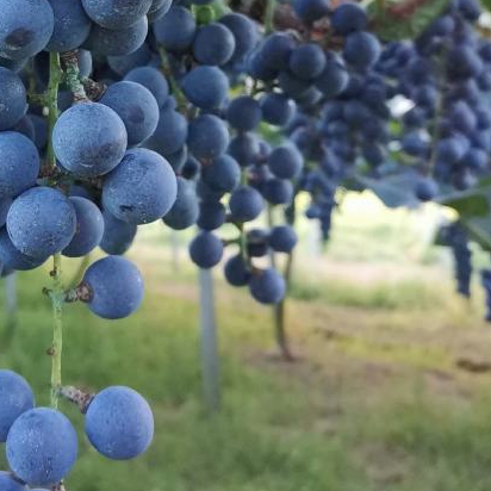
How far does the camera sit from the single round grape located at (41, 446)? Report lengths in centimetres.
27.8

Taking depth into account, what's the distance between the hanging grape bunch located at (22, 31) and the single round grape located at (41, 446)? Report lengths in centimetres.
9.0

Depth reading at the hanging grape bunch located at (22, 31)? Report lengths in centimetres.
27.4

depth of point (2, 405)
Report lengths in centimetres.
29.4

Give the depth of point (107, 421) relative to the camera. Report lengths in centimetres.
28.6

What's the camera's distance to point (8, 185)? Report lengths in centimetres.
28.2

Report the depth value at point (130, 168). Report lengths in centimetres.
28.6

Checking: how far is point (130, 168) from point (107, 421)? Report lengths in centimetres.
5.7

